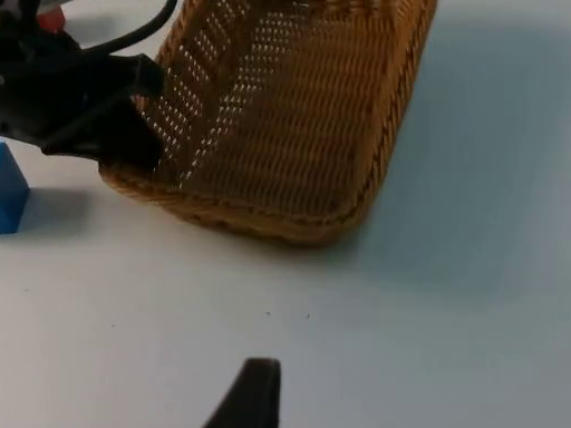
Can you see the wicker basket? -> yes
